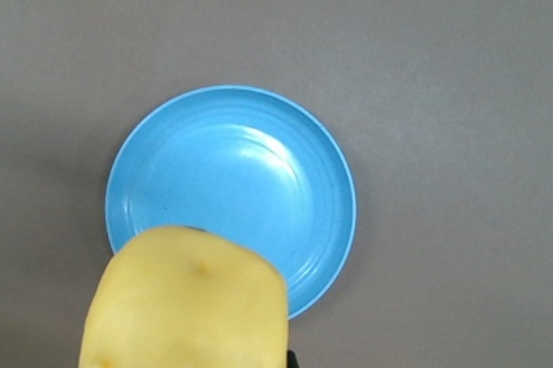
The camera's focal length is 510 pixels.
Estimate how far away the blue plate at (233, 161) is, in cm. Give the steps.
True size ≈ 18.5 cm
Edge pixels: (123, 145), (353, 232)
Size in pixels = √((353 - 123)² + (232 - 145)²) = 246 px
Depth = focal length · true size / size in pixels = 510 · 18.5 / 246 = 38.4 cm
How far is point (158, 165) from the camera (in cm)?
39.3
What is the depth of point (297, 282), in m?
0.39
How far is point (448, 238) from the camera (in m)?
0.39
